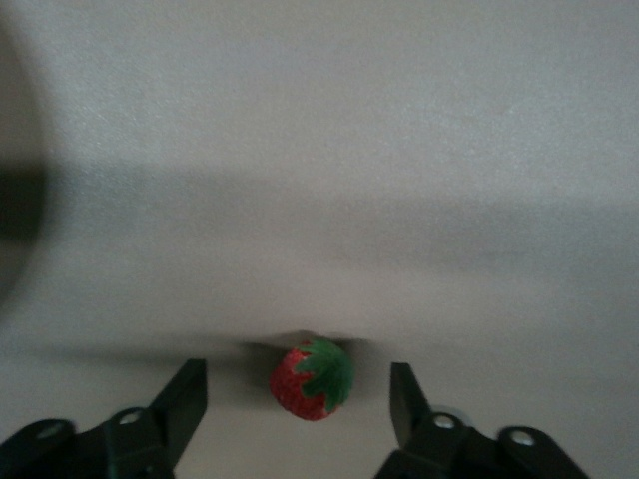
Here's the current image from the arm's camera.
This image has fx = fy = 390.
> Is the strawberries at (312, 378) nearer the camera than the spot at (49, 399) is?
yep
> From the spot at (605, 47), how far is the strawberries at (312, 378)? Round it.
17 cm
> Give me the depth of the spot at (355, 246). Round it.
16 cm
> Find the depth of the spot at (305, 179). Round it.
16 cm
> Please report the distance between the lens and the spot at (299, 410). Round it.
15 cm
